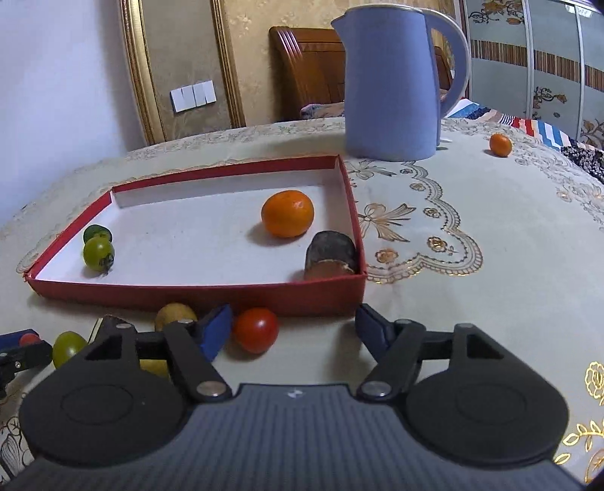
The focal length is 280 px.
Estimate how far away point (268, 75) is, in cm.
112.0
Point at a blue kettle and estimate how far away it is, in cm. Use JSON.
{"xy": [395, 108], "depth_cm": 33.5}
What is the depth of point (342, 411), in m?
0.050
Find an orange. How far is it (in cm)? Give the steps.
Pixel: (288, 213)
Edge pixels: (261, 213), (313, 213)
Apparent span = 313 - 261 = 52 px
True span ~ 4.3 cm
Distance = focal length * true span / apparent span = 280 * 4.3 / 52 = 23.2 cm
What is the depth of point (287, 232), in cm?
22.9
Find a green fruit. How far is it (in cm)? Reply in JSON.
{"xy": [99, 253], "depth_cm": 22.1}
